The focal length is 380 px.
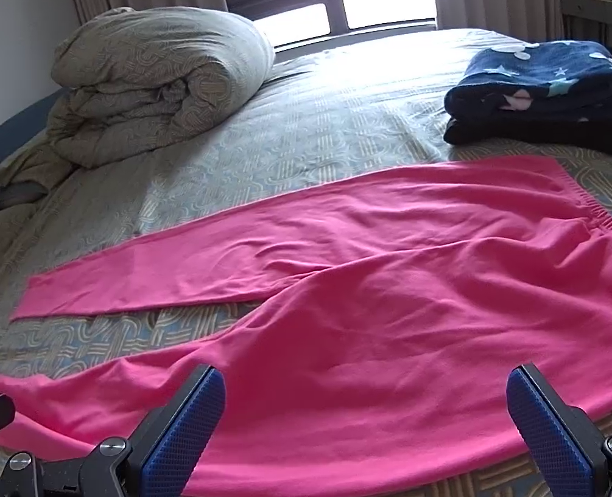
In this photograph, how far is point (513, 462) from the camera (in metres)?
0.172

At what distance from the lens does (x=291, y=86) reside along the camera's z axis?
1039 millimetres

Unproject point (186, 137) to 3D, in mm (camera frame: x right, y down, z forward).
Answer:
(-310, -279, 898)

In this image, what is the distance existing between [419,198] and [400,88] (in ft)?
1.557

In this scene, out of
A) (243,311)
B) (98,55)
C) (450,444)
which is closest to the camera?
(450,444)

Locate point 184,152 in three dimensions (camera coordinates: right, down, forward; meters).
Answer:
(-0.287, -0.220, 0.825)

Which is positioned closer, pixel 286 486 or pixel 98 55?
pixel 286 486

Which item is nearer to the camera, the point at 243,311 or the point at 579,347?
the point at 579,347

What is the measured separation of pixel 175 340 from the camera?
1.158 ft

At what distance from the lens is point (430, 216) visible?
37.5 cm

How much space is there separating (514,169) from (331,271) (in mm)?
263

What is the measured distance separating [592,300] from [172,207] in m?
0.598

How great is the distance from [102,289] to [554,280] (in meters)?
0.532

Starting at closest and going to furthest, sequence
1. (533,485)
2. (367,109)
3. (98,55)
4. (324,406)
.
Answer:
(533,485), (324,406), (367,109), (98,55)

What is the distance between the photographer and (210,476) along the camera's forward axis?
0.218 meters

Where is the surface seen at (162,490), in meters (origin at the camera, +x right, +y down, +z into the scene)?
(-0.038, 0.057, 0.073)

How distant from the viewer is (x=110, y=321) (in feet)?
1.361

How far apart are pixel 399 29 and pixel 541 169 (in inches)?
86.10

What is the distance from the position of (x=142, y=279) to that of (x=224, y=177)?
246 millimetres

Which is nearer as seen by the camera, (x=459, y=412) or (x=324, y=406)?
(x=459, y=412)

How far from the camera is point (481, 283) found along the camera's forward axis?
27.4 centimetres

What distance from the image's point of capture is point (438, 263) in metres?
0.307

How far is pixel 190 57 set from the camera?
31.69 inches
